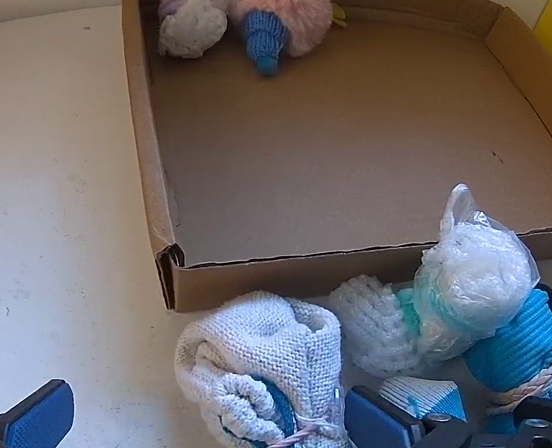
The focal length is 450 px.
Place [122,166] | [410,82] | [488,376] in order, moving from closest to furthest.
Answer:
[488,376] < [122,166] < [410,82]

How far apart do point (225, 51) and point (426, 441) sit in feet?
0.984

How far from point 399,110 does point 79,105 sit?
22.4cm

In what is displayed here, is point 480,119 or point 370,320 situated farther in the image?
point 480,119

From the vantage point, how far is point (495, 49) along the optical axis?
386 mm

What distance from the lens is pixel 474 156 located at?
12.05 inches

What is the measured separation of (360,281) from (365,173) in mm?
94

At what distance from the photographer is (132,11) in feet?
0.821

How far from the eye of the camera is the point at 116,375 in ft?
0.650

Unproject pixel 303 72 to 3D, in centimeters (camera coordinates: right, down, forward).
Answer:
(2.2, -11.1, 31.9)

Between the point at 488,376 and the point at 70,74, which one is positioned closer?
the point at 488,376

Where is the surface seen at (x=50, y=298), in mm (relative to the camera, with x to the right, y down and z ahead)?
(-117, 37, 212)

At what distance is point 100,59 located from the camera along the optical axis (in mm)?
306

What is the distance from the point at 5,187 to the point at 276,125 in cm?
17.6

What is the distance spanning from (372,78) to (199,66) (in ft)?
0.423

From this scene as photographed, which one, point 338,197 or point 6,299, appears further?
point 338,197

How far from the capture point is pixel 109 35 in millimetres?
322

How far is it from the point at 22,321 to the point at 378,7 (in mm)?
361

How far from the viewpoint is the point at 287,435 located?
14.9 centimetres

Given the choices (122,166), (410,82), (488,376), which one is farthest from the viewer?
(410,82)

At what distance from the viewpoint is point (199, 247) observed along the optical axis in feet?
0.775

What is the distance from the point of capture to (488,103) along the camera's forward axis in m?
0.342

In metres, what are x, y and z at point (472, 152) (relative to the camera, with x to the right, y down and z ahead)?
(0.145, -0.055, 0.307)
